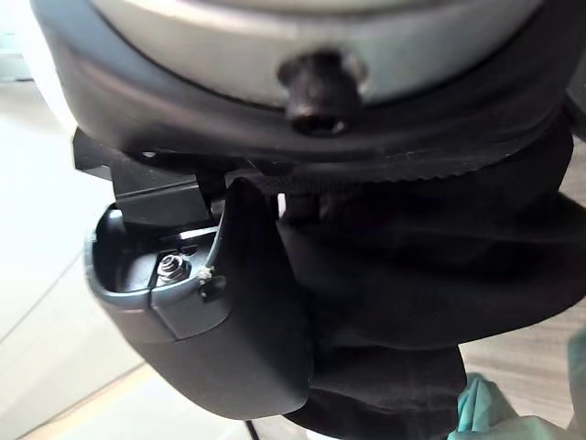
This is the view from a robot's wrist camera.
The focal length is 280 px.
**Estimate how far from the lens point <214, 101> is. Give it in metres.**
0.050 m

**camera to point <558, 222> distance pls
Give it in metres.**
0.094 m

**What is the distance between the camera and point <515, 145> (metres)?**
0.064 m

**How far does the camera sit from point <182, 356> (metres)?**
0.069 m

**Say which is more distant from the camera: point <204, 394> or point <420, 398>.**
point <420, 398>

